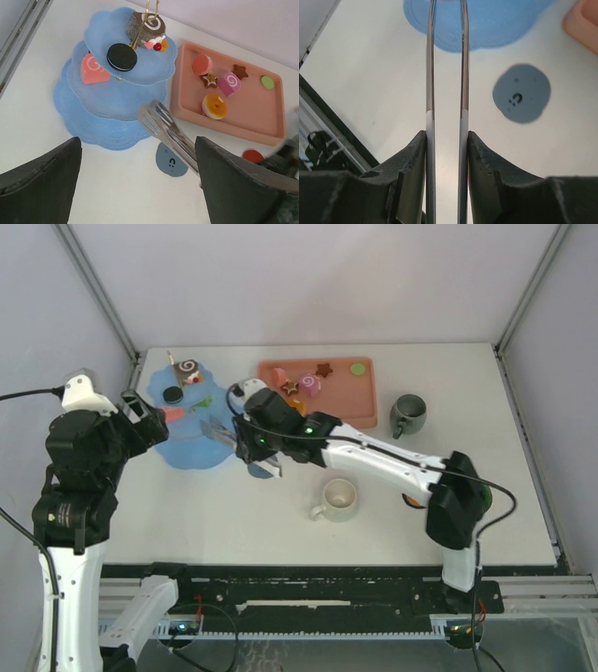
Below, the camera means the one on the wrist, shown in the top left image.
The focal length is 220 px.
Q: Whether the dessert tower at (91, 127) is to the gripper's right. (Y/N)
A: N
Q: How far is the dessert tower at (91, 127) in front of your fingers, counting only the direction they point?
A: approximately 0.215 meters
